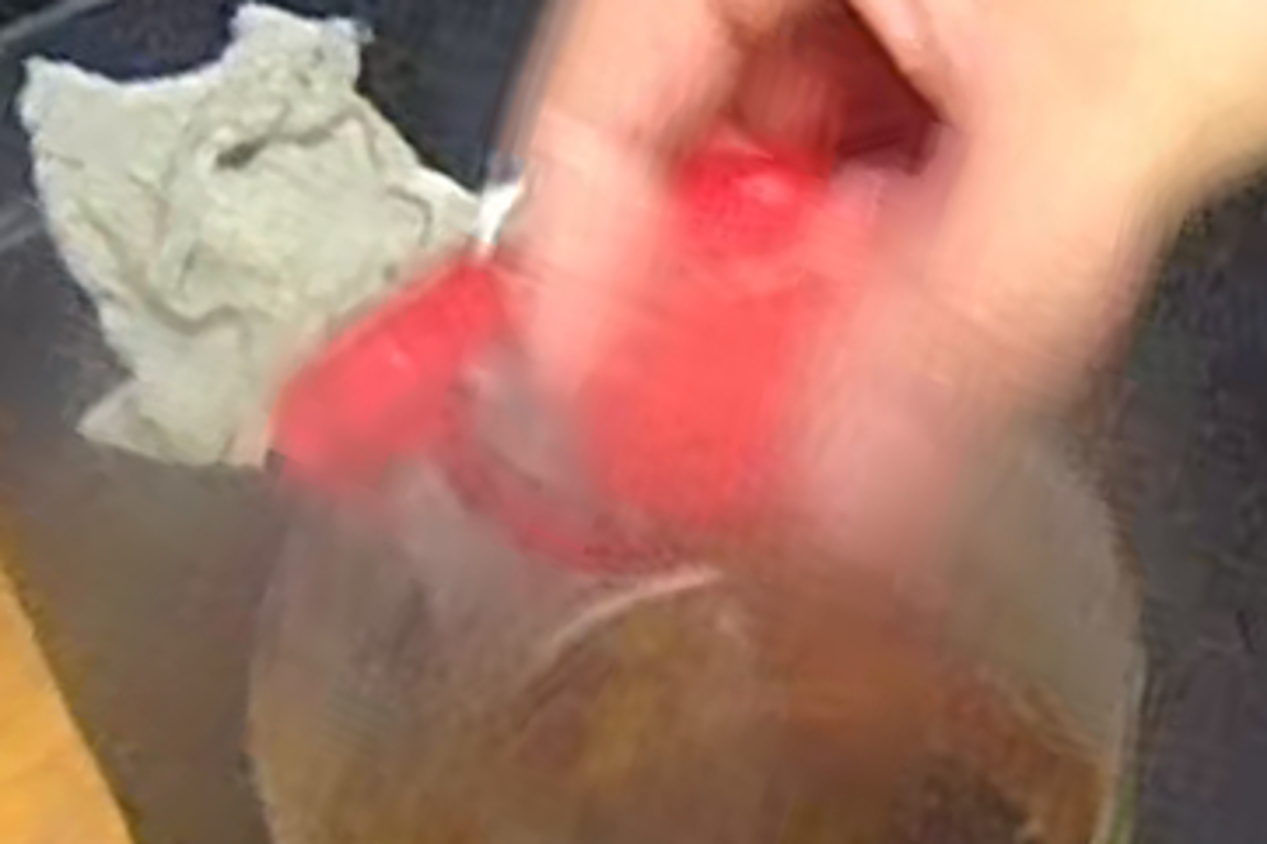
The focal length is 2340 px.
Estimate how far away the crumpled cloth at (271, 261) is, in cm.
75.6
